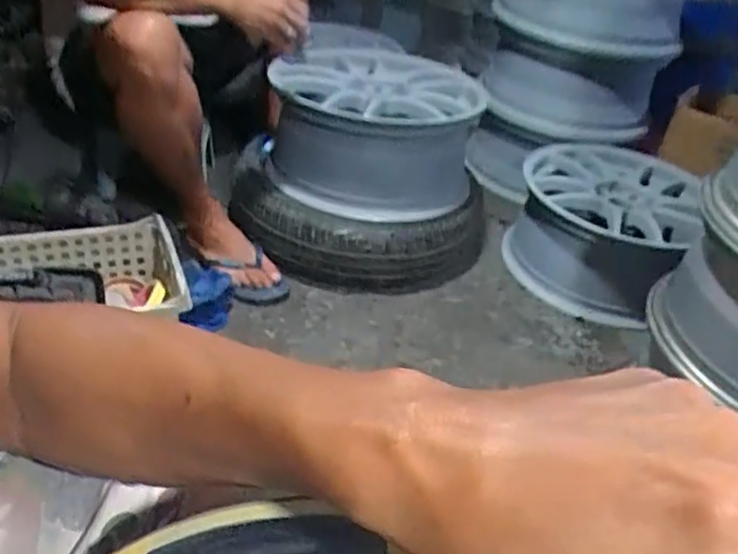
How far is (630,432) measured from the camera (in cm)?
18.3

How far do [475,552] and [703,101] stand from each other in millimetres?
1969

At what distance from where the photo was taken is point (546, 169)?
157.8 cm

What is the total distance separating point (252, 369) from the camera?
0.834 ft

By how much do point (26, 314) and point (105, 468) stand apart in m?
0.09

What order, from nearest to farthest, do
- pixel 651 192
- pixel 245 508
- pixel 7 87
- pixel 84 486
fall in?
pixel 245 508, pixel 84 486, pixel 651 192, pixel 7 87

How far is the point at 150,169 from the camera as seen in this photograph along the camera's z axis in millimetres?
1269

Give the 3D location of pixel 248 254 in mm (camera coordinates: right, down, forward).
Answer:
(-245, -45, 1375)

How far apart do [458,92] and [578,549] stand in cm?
153.0

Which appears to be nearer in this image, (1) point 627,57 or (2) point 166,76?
(2) point 166,76

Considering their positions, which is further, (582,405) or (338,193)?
(338,193)

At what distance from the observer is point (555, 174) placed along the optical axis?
5.150 ft

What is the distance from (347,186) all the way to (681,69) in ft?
2.92

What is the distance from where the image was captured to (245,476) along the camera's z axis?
0.24m

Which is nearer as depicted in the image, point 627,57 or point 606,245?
point 606,245

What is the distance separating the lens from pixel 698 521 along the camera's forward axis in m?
0.16

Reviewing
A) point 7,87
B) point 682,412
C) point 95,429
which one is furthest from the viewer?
point 7,87

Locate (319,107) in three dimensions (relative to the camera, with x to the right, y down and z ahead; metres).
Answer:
(-0.094, -0.324, 1.295)

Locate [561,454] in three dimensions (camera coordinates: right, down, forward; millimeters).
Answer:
(51, 48, 181)

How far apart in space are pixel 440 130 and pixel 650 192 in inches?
20.40

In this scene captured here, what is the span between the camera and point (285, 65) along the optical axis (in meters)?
1.63

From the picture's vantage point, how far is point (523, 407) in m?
0.20

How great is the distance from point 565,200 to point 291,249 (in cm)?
61.4
